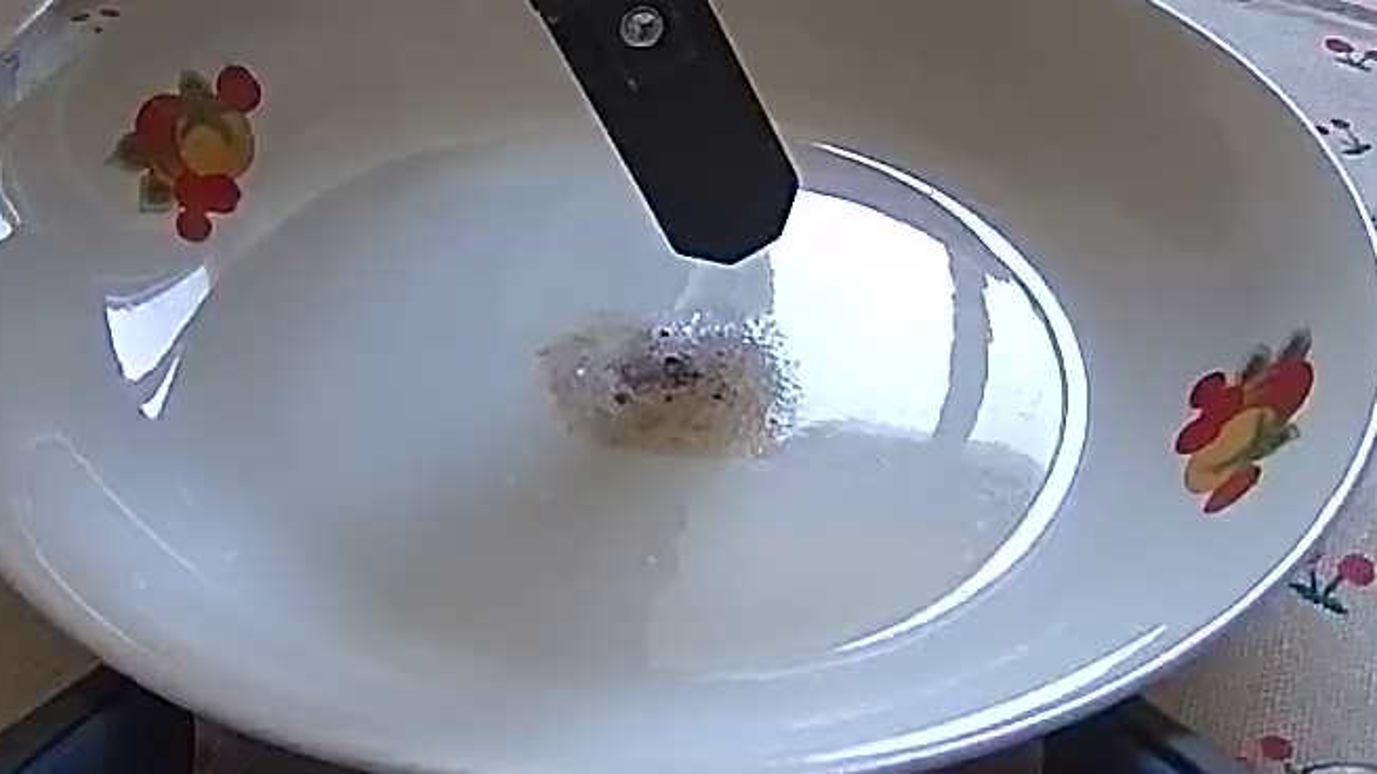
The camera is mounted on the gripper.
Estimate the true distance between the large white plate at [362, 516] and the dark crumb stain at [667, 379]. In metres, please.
Estimated: 0.040 m.
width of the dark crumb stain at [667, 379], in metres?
About 0.028 m across.
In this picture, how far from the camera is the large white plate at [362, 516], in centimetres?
Depth: 16.6 cm.
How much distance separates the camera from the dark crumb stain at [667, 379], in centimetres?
Roughly 18.4 cm from the viewpoint.
